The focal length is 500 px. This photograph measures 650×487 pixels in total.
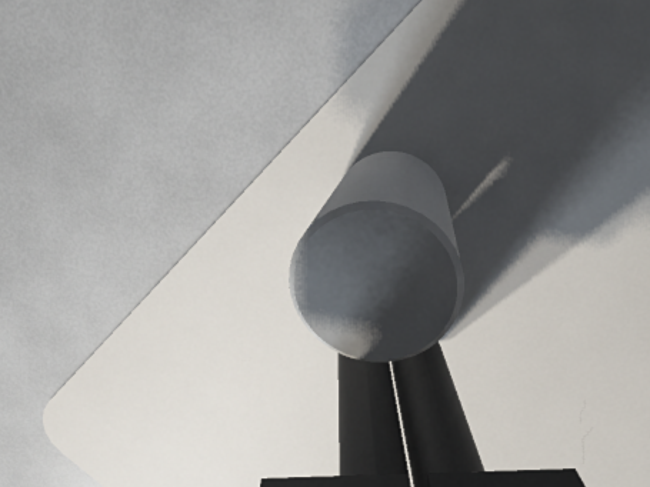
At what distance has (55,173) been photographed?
0.121m

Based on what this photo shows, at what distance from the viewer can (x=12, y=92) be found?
0.382ft

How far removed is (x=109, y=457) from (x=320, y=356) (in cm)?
7.4

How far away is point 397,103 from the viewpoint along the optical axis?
102mm

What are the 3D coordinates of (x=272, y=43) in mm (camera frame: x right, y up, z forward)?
(-11, 41, 103)

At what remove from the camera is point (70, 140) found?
0.118 meters

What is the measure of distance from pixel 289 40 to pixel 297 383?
80 millimetres

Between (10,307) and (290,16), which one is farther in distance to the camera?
(10,307)

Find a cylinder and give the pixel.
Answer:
(380, 262)

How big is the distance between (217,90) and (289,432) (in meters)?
0.087

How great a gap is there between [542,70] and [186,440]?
0.415ft

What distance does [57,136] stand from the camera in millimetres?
118

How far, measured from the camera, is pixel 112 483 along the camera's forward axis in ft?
0.492

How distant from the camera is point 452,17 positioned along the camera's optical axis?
0.311 feet

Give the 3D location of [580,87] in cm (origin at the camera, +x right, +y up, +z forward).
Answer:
(4.9, 3.0, 9.5)

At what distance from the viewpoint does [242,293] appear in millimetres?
122
